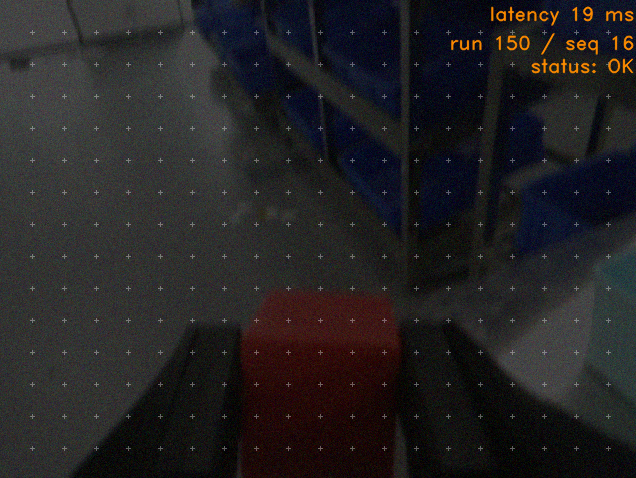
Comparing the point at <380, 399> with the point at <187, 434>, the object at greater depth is the point at <380, 399>.
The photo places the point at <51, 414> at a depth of 1331mm.
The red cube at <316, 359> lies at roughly 99mm from the camera.
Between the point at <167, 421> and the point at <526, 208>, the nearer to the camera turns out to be the point at <167, 421>.
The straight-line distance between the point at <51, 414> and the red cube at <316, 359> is 1507mm.
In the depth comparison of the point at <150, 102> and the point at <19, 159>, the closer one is the point at <19, 159>.
